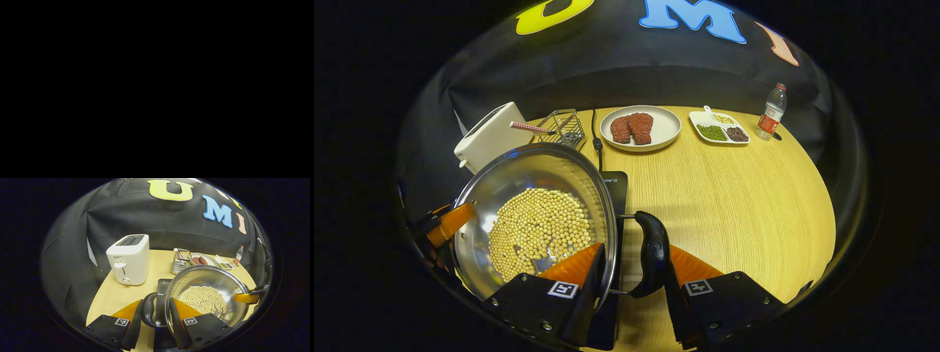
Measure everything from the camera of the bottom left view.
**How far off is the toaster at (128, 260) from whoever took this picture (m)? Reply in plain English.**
The picture puts the toaster at (128, 260) at a depth of 0.227 m.

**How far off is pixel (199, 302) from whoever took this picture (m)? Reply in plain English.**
The picture puts pixel (199, 302) at a depth of 0.172 m.

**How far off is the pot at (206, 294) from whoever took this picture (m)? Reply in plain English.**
The picture puts the pot at (206, 294) at a depth of 0.193 m.

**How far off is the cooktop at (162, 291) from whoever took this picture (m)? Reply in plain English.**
The picture puts the cooktop at (162, 291) at a depth of 0.233 m.

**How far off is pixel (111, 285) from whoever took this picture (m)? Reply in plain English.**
The picture puts pixel (111, 285) at a depth of 0.301 m.

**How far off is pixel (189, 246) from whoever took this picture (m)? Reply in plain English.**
The picture puts pixel (189, 246) at a depth of 0.564 m.

